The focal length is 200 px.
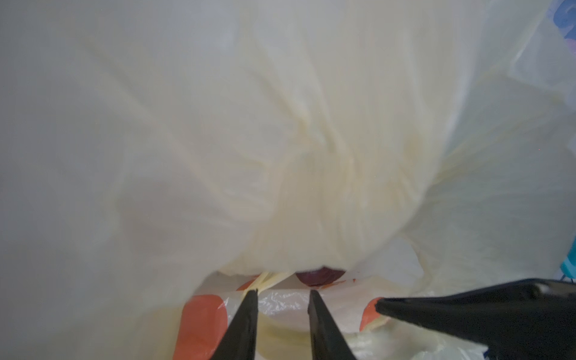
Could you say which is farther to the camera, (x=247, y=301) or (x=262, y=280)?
(x=262, y=280)

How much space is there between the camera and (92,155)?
0.14 m

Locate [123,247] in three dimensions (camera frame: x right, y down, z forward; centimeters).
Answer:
(-12.0, 4.6, 14.5)

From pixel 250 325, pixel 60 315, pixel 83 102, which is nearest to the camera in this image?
pixel 250 325

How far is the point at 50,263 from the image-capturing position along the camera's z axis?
0.12m

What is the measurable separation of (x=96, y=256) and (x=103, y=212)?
29 millimetres

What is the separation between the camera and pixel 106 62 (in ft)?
0.51

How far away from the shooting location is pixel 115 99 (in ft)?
0.51

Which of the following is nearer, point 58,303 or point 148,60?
point 58,303

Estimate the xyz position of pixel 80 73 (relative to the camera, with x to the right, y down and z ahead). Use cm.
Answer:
(-15.5, -7.5, 14.8)

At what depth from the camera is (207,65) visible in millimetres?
191

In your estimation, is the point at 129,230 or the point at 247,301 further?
the point at 129,230

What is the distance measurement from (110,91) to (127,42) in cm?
4.3

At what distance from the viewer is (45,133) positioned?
135 mm

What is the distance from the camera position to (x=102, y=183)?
14.4cm

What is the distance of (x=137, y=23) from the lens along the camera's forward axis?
17.0 cm

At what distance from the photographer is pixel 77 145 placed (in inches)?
5.55

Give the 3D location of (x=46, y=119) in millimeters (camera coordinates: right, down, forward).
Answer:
(-166, -39, 136)

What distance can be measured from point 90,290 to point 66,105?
0.403 ft

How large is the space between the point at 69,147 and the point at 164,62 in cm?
9.4

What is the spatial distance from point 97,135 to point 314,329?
7.34 inches

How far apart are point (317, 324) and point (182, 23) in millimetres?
242

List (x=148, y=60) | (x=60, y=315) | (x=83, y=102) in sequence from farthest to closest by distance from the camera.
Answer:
(x=148, y=60) > (x=83, y=102) > (x=60, y=315)
